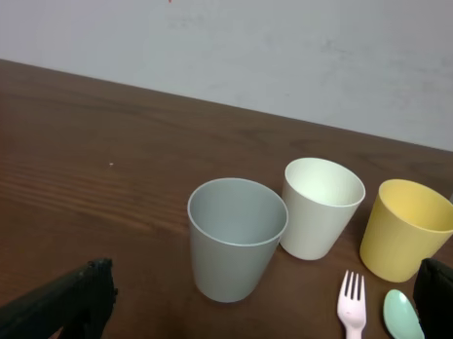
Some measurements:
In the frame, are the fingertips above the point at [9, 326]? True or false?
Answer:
True.
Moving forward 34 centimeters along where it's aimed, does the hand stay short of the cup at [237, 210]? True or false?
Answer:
False.
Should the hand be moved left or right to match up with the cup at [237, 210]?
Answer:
Left.
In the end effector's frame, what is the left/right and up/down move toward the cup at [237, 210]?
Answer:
Left by 2.1 centimeters and down by 9.2 centimeters.
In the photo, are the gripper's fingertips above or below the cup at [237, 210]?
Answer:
Below.
